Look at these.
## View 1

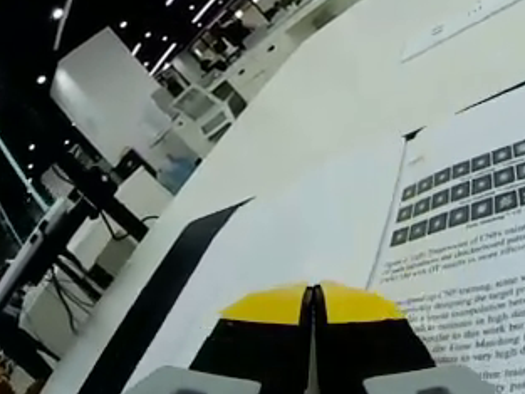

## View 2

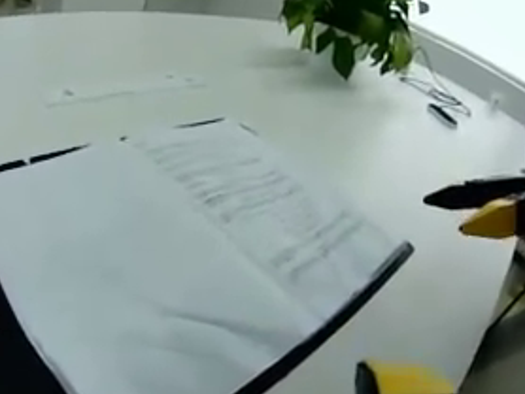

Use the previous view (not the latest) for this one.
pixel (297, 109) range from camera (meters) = 0.440
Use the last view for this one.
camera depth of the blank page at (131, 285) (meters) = 0.279
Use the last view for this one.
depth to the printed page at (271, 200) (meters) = 0.419
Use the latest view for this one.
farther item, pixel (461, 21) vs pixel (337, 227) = pixel (461, 21)
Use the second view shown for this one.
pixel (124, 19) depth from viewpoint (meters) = 0.989
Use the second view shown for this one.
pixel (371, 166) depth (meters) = 0.599
